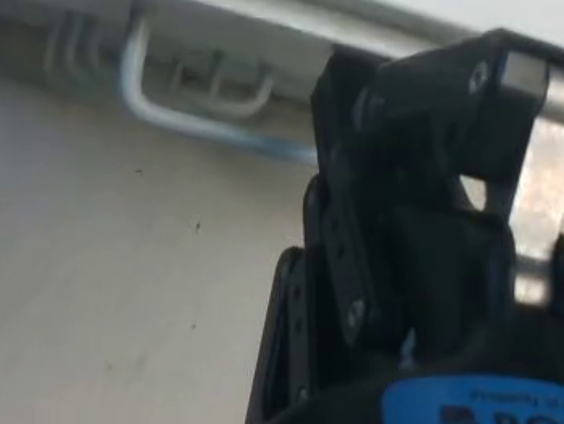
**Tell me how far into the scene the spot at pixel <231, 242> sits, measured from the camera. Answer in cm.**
57.9 cm

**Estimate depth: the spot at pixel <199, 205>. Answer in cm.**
57.1 cm

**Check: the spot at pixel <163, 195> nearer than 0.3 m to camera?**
no

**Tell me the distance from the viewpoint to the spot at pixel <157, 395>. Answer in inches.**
22.6 in

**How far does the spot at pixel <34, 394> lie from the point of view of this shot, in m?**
0.552 m

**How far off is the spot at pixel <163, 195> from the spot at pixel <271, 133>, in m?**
0.074 m

